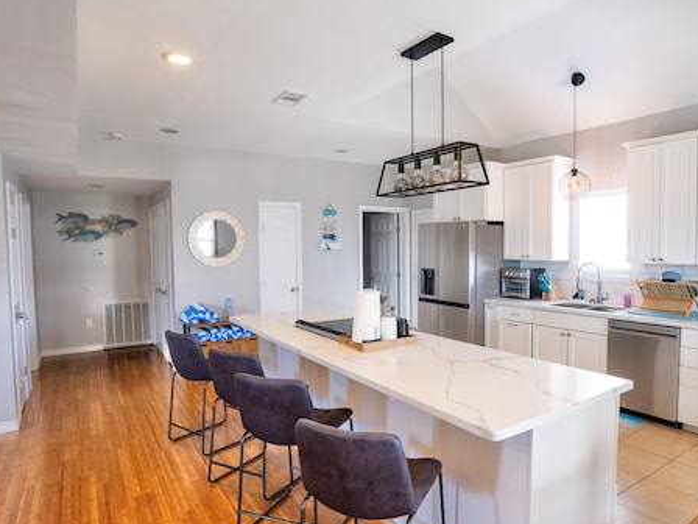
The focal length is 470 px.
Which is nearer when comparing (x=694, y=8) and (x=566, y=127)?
(x=694, y=8)

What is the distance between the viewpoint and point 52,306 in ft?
22.7

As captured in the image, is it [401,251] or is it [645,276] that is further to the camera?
[401,251]

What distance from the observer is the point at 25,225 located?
226 inches

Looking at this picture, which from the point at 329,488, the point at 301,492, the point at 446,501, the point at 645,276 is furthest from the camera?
the point at 645,276

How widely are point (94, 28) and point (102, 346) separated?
5454 millimetres

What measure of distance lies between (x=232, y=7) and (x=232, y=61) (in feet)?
2.34

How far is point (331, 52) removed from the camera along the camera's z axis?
9.83ft

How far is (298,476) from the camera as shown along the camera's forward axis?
119 inches

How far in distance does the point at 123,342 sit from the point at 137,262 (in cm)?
118

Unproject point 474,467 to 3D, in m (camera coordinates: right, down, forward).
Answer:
(0.53, 0.86, 1.88)

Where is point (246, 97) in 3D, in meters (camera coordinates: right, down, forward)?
(-0.79, -1.31, 3.94)

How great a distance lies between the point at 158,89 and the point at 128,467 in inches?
107

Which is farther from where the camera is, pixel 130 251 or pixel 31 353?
pixel 130 251

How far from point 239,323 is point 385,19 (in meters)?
2.41

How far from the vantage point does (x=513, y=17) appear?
254cm

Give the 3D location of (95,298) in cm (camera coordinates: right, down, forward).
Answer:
(-356, 53, 718)

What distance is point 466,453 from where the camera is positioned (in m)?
1.93

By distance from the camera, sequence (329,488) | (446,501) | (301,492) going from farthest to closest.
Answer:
1. (301,492)
2. (446,501)
3. (329,488)

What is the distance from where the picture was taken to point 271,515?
2.59 meters

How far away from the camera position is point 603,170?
14.8 feet

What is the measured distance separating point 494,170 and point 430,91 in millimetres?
1125

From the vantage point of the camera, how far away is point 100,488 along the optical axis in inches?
119
